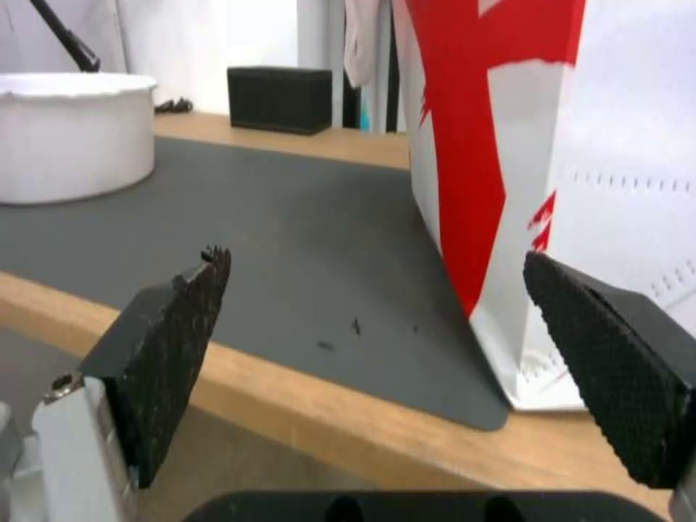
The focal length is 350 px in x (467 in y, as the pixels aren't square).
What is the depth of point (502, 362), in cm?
19.9
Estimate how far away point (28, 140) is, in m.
0.357
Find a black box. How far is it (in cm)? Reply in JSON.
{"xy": [272, 98], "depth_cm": 73.9}
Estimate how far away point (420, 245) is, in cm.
36.1
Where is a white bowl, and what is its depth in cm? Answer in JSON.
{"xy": [76, 129], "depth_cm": 37.0}
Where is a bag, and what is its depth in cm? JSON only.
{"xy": [549, 109], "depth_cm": 14.8}
